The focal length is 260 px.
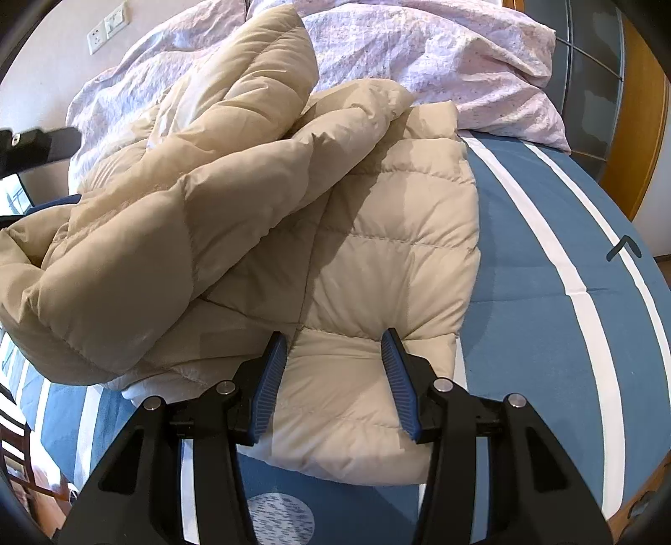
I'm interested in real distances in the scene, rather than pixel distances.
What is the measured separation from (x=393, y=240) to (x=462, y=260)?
0.04m

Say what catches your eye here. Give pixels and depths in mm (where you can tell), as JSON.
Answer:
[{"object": "lilac duvet", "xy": [440, 54]}, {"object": "blue striped bed", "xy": [545, 259], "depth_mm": 160}]

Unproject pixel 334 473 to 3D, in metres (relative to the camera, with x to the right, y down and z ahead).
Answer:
(0.000, 0.077, 0.077)

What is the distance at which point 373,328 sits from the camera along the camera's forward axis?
12.1 cm

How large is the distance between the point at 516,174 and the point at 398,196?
24.3 centimetres

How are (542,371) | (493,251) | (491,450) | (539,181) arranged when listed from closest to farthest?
1. (491,450)
2. (542,371)
3. (493,251)
4. (539,181)

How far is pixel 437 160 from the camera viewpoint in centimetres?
12.5

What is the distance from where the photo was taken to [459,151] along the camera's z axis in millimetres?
127

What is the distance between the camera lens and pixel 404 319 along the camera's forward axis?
117 mm

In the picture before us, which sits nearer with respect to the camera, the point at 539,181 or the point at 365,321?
the point at 365,321

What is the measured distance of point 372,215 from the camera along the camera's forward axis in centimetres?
12.3

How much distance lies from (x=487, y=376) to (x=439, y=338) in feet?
0.15

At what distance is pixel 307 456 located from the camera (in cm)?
7.9

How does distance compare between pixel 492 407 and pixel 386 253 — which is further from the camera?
pixel 386 253

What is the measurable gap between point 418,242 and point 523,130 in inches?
15.68

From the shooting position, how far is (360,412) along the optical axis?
0.09 meters

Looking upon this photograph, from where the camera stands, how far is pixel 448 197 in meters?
0.12

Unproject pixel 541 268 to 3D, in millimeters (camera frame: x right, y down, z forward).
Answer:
(162, -2, 155)
